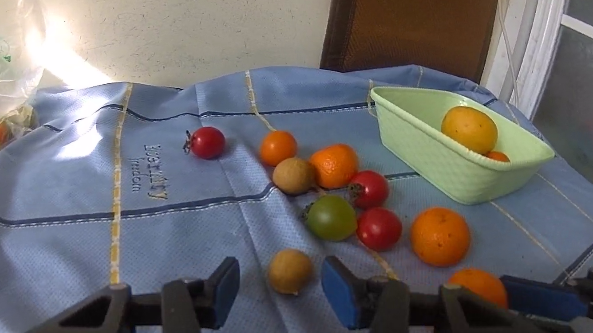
Query: Could you work out the distance between the green basket seen at (464, 176) and the small brown fruit seen at (290, 270) in cm? A rough figure will do. Spell it out.
Result: seventeen centimetres
Query: Is the small brown fruit seen at (290, 270) more than 5 centimetres wide, edge to edge? (yes/no)
Result: no
Query: From the camera's point of view, is the small brown fruit seen at (290, 270) or the green basket seen at (464, 176) farther away?
Result: the green basket
